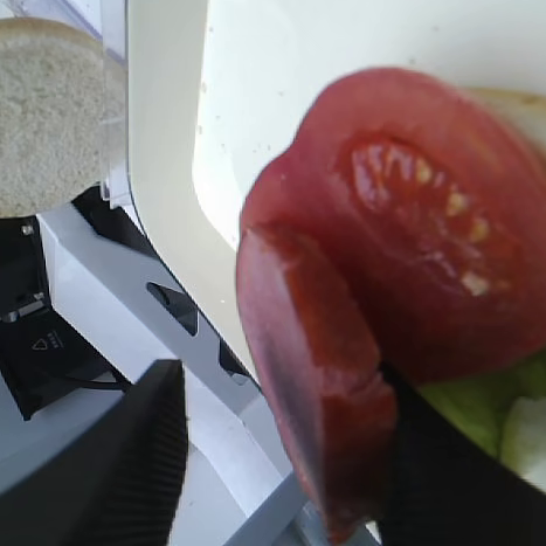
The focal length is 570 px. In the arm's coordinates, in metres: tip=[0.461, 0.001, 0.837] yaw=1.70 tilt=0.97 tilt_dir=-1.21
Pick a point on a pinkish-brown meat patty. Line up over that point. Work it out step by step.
Pinkish-brown meat patty: pixel (312, 370)
Spot straight below the gripper: (452, 309)
Offset right in the picture ≈ 0.017 m (measured parallel to the ground, though from here the point appears left of the landing spot)
Offset up in the picture ≈ 0.027 m (measured parallel to the ground, though from here the point appears below the landing spot)
Picture right, in the arm's axes = (cos(yaw), sin(yaw)) = (cos(1.70), sin(1.70)) = (-0.129, 0.992)
Picture up, in the arm's axes = (-sin(yaw), cos(yaw)) = (-0.992, -0.129)
Move = offset right · picture right + offset up · picture up = 0.017 · (-0.129, 0.992) + 0.027 · (-0.992, -0.129) = (-0.029, 0.013) m
New position = tip + move = (0.461, 0.001) + (-0.029, 0.013) = (0.432, 0.014) m
Length of the move = √((-0.029)² + 0.013²) = 0.032 m
Lined up already (within 0.02 m)? 0.032 ≥ 0.02, so no
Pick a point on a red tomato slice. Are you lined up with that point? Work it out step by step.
Red tomato slice: pixel (446, 242)
Spot straight below the gripper: (452, 309)
Offset right in the picture ≈ 0.014 m
Offset up in the picture ≈ 0.039 m
Picture right, in the arm's axes = (cos(yaw), sin(yaw)) = (cos(1.70), sin(1.70)) = (-0.129, 0.992)
Picture up, in the arm's axes = (-sin(yaw), cos(yaw)) = (-0.992, -0.129)
Move = offset right · picture right + offset up · picture up = 0.014 · (-0.129, 0.992) + 0.039 · (-0.992, -0.129) = (-0.040, 0.009) m
New position = tip + move = (0.461, 0.001) + (-0.040, 0.009) = (0.421, 0.010) m
Length of the move = √((-0.040)² + 0.009²) = 0.041 m
Lined up (within 0.02 m)? 0.041 ≥ 0.02, so no
